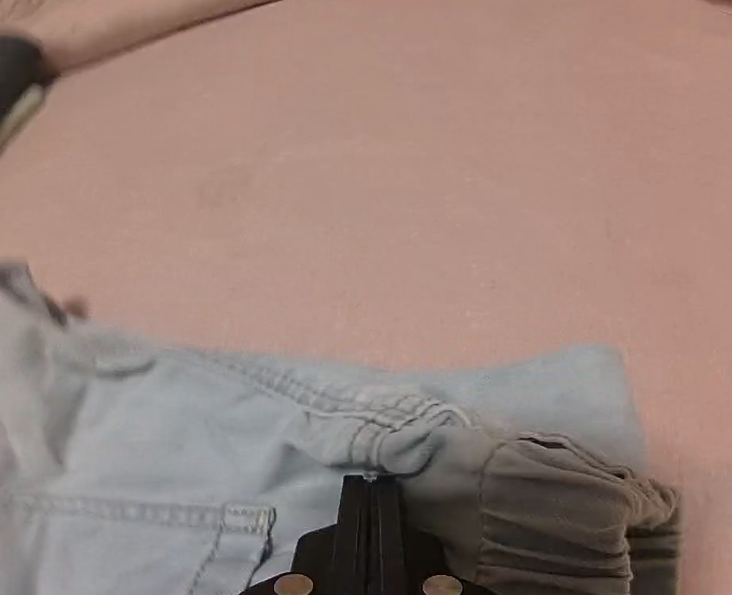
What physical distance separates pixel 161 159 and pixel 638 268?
0.240 meters

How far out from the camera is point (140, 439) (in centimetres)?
12.8

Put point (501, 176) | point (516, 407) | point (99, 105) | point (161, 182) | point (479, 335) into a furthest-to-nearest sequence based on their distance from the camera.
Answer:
point (99, 105), point (161, 182), point (501, 176), point (479, 335), point (516, 407)

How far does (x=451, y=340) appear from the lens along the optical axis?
146 millimetres

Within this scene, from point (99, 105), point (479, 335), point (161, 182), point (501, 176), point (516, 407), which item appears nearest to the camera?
point (516, 407)

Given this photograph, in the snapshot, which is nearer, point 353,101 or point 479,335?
point 479,335

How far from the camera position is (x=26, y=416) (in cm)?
13.3

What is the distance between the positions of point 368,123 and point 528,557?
196 mm

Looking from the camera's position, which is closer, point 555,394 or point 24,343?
point 555,394

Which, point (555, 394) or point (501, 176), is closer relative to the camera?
point (555, 394)

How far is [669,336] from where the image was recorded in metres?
0.130

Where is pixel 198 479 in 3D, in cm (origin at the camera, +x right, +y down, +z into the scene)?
(-4.4, 4.6, 11.7)

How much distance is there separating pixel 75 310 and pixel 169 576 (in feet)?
0.464

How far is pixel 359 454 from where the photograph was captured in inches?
4.17

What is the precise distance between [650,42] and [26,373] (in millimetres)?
352

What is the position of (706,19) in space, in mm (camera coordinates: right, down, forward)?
(239, -212, 252)

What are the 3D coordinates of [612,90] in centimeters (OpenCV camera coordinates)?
(11.9, -10.6, 20.8)

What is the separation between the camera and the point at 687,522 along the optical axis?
0.098m

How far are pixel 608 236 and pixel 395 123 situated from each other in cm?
11.1

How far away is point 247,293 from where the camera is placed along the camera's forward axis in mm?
176

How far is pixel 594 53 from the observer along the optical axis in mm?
233

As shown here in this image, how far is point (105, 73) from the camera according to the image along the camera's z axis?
1.324 feet

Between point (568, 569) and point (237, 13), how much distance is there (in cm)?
47.4
